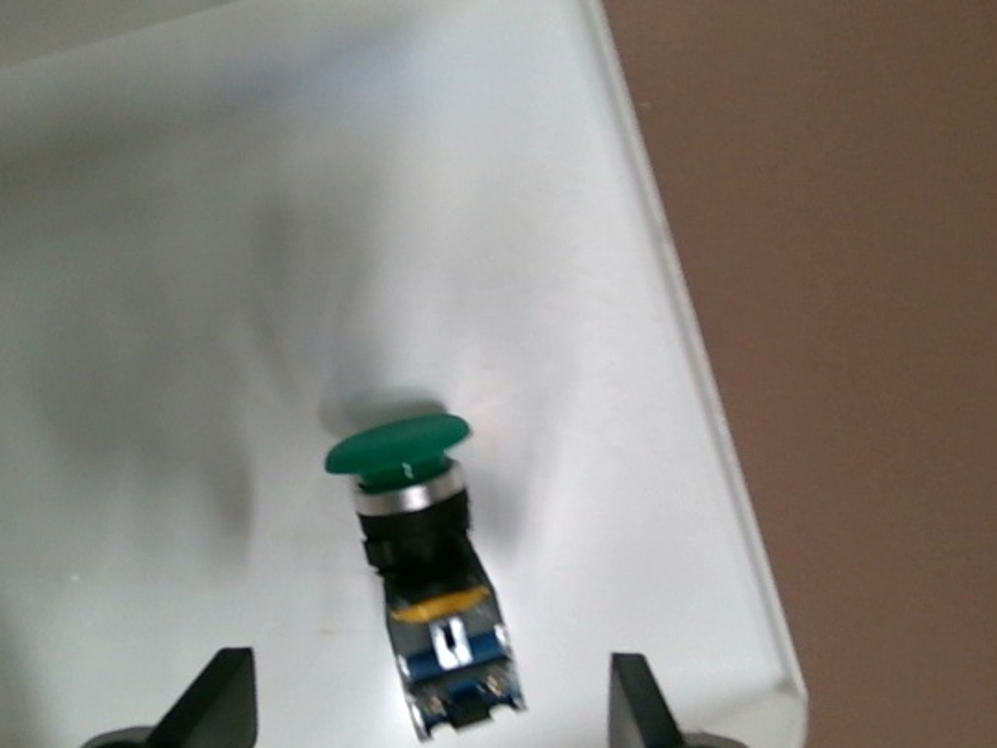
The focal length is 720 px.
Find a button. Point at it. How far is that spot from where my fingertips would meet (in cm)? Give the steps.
Where the fingertips would meet: at (438, 680), depth ≈ 16.4 cm
Button: at (422, 580), depth ≈ 20.5 cm
Forward = object depth - fingertip depth = 20.5 - 16.4 = 4.1 cm
Right of the fingertips ≈ -0.7 cm
Down from the fingertips ≈ -1.4 cm
Straight-line distance = √(forward² + right² + down²) = √(4.1² + (-0.7)² + (-1.4)²) = 4.4 cm
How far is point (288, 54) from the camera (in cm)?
20.2
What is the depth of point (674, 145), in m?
0.26
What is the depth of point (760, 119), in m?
0.27
